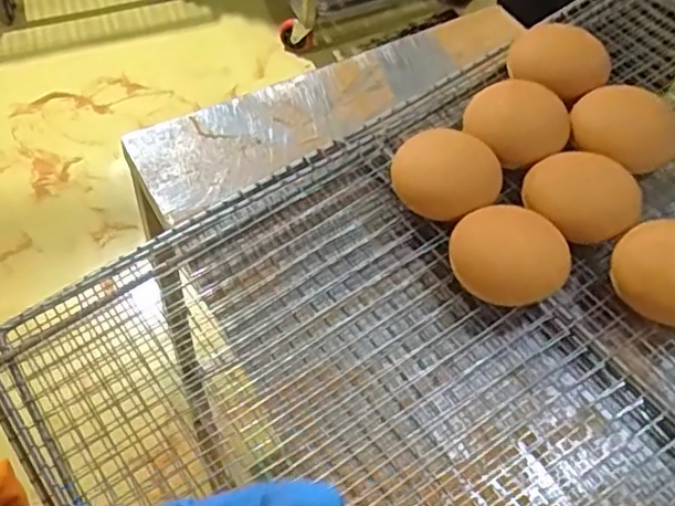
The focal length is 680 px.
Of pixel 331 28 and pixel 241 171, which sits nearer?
pixel 241 171

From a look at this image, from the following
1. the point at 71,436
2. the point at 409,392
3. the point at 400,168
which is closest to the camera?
the point at 71,436

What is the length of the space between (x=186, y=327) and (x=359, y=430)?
6.96 inches

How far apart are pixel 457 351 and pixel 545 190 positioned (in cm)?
17.7

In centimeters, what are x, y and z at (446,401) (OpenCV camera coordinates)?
(9.0, 12.7, 59.0)

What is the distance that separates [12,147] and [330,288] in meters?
1.507

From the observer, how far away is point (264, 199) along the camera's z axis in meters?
0.676

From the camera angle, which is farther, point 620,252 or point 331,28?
point 331,28

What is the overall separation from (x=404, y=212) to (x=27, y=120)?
1.553 meters

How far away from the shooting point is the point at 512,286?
624mm

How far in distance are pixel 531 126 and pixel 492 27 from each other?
227mm

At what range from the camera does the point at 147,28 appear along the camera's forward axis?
2.226 metres

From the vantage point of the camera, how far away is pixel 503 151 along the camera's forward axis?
706mm

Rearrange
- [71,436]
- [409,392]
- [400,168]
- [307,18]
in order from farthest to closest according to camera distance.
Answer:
[307,18] → [400,168] → [409,392] → [71,436]

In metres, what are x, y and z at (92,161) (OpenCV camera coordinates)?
(-0.671, -0.251, 1.784)

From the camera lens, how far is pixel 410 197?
672mm

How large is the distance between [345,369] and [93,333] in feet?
0.745

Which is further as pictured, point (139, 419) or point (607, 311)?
point (607, 311)

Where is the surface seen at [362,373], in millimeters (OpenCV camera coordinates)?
(20, 106, 595)

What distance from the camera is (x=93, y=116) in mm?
1875

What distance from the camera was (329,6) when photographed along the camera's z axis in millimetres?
1963

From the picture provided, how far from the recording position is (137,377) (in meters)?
0.564

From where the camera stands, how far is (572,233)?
664 millimetres
